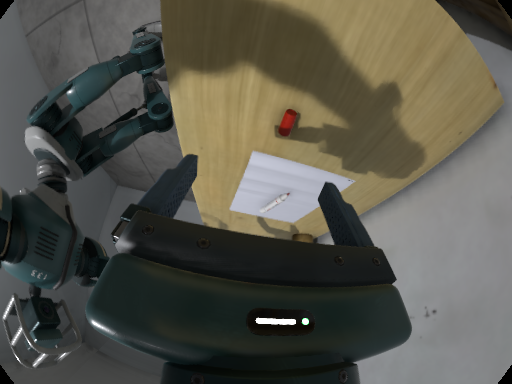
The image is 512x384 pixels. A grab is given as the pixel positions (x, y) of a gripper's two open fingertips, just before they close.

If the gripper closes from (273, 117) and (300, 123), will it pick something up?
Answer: Yes

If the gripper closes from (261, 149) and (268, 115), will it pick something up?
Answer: No

